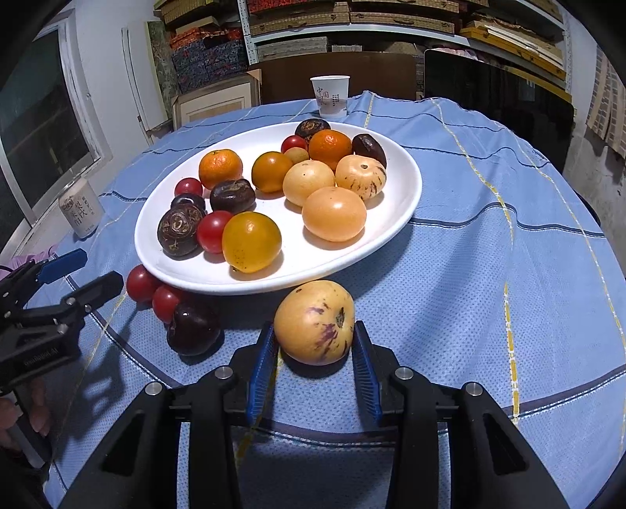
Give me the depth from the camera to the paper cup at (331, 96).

~0.36m

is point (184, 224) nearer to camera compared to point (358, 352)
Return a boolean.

False

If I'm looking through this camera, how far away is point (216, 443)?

~0.05m

